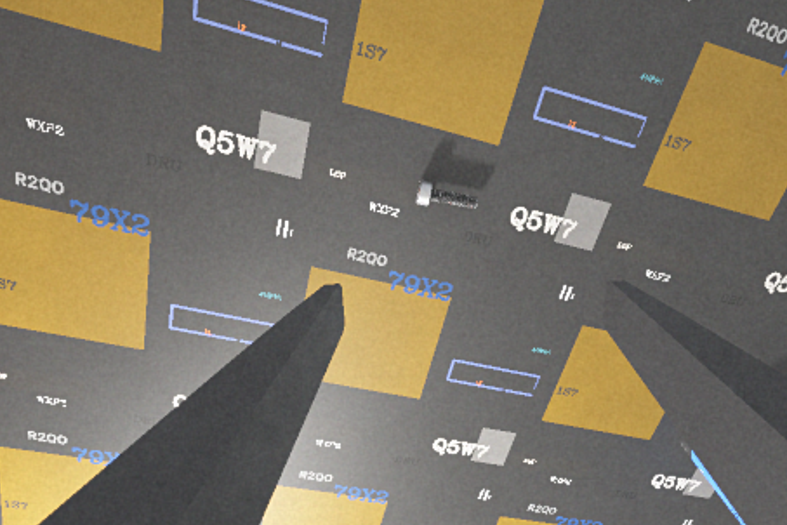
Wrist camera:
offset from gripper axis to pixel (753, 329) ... 22.9 centimeters to the right, then 10.9 centimeters down
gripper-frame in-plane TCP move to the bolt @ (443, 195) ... 0.8 centimeters to the left, then 0.1 centimeters up
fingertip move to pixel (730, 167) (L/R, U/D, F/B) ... 18.1 centimeters to the right, then 1.6 centimeters up, then 16.0 centimeters forward
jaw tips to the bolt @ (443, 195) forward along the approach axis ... 13.8 centimeters
